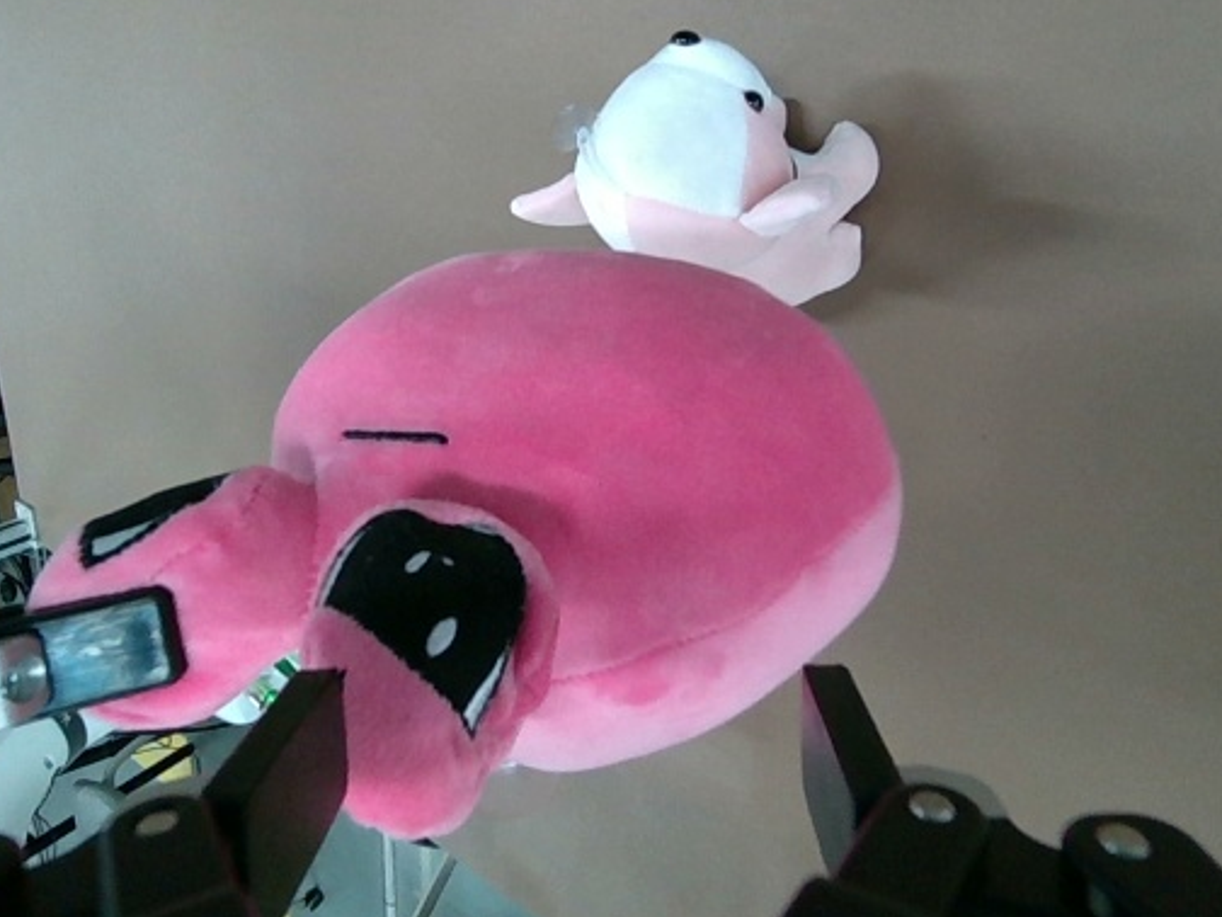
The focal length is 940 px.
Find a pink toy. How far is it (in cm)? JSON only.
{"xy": [629, 471], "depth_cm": 22.4}
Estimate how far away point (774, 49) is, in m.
0.554
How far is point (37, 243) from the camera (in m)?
1.216
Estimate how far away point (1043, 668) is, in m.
0.548
